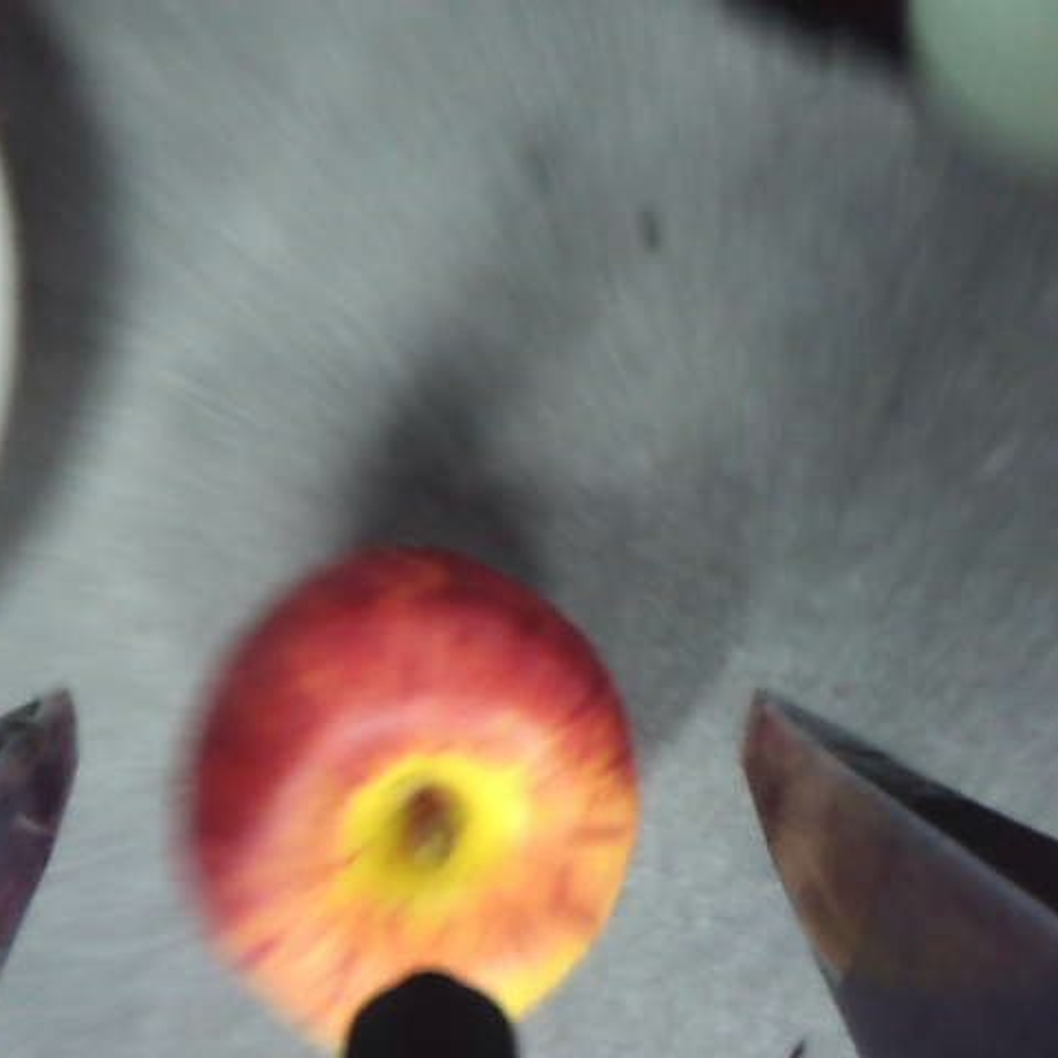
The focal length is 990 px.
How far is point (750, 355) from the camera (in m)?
0.193
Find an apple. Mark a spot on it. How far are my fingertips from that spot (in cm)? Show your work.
Where the fingertips would meet: pixel (413, 717), depth ≈ 13.4 cm
Apple: pixel (413, 792), depth ≈ 13.8 cm
Ahead = object depth - fingertip depth = 13.8 - 13.4 = 0.4 cm
Right of the fingertips ≈ 0.0 cm
Down from the fingertips ≈ 1.1 cm
Straight-line distance = √(ahead² + right² + down²) = √(0.4² + 0.0² + 1.1²) = 1.2 cm
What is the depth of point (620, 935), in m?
0.202
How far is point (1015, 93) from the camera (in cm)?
14.2
